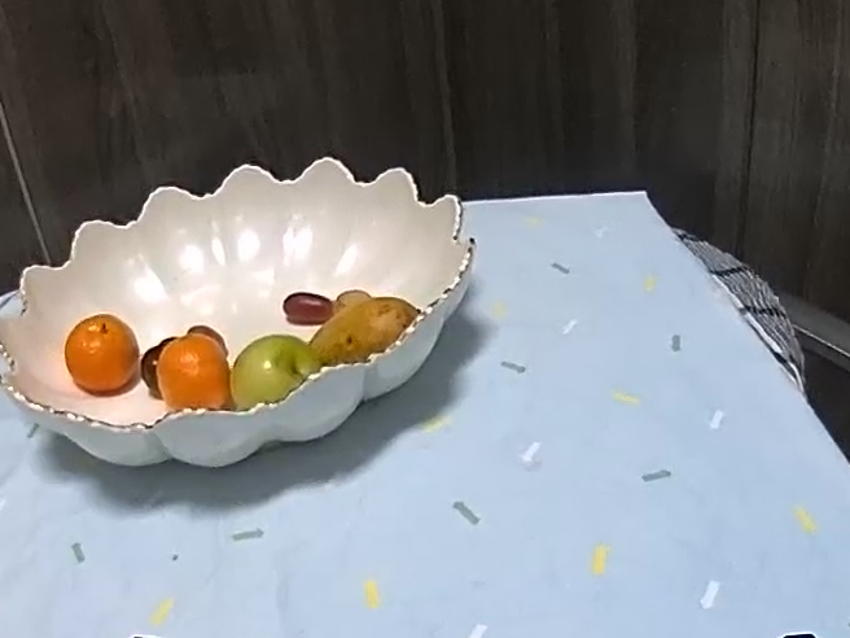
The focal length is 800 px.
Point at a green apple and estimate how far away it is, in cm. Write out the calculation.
Position in the image: (275, 363)
Edge pixels: (231, 389), (310, 346)
Apparent size = sqrt((310 - 231)^2 + (389 - 346)^2) = 90 px
True size ≈ 4.4 cm
Depth = focal length * true size / apparent size = 800 * 4.4 / 90 = 39.1 cm
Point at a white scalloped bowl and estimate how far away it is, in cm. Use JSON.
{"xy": [217, 257], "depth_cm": 52.1}
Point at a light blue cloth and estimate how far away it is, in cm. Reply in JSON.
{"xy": [469, 632], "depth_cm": 30.4}
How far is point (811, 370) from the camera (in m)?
0.569
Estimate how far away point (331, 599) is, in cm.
32.3
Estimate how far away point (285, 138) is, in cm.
71.0
